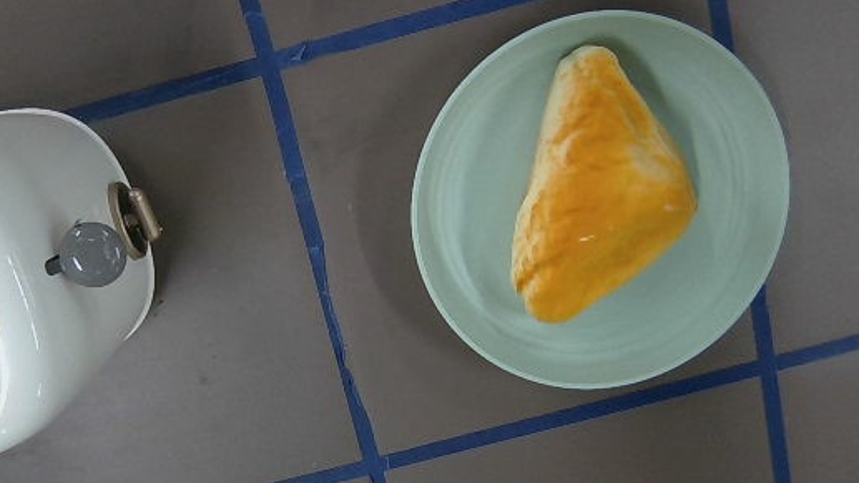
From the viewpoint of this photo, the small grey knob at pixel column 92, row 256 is 282 millimetres away.
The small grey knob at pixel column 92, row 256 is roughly 25 millimetres across.
